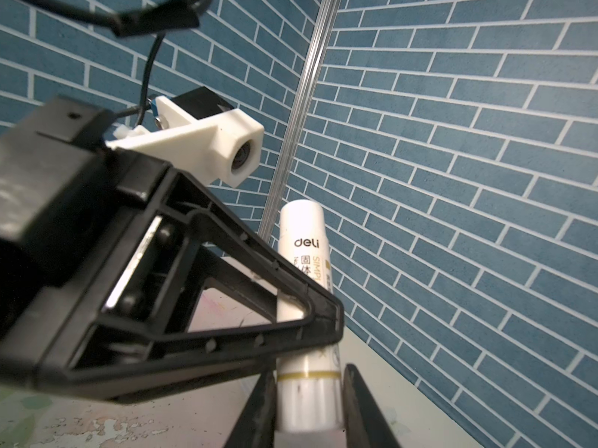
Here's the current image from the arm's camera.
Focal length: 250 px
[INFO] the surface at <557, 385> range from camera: 36.7 cm
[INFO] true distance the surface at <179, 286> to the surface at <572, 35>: 61.2 cm
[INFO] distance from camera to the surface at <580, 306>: 35.7 cm
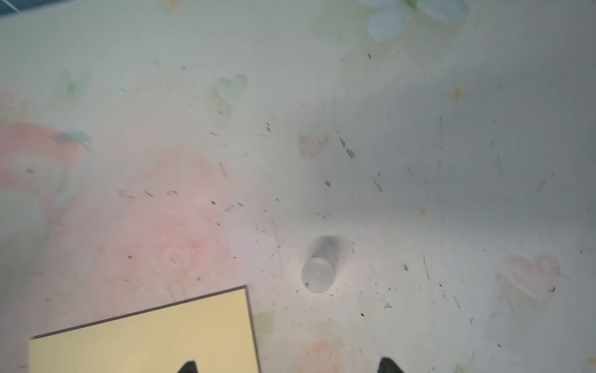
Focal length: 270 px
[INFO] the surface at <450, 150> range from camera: 24.1 cm
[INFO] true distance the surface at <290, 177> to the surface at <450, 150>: 13.7 cm
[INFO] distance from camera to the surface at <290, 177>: 25.2 cm
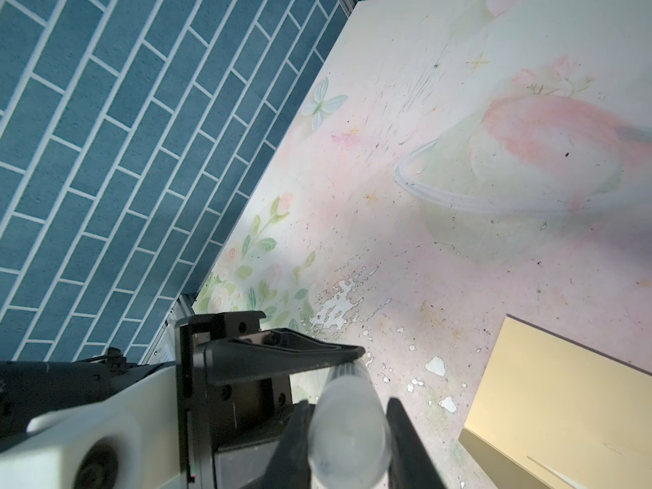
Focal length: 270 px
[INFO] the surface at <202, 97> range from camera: 54.4 cm
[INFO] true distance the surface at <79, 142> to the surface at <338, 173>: 41.0 cm
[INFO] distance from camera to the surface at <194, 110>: 54.7 cm
